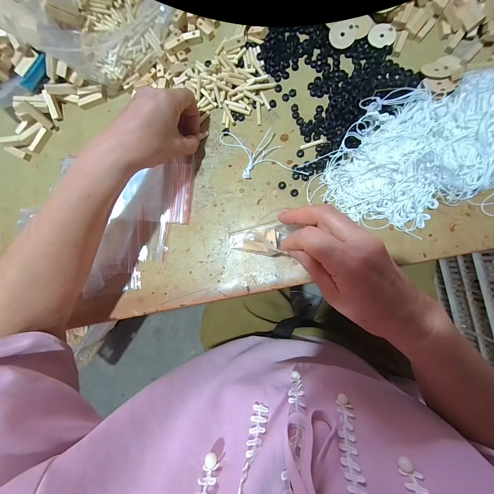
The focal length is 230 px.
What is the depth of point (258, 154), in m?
0.312
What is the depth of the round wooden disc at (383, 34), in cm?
30.3
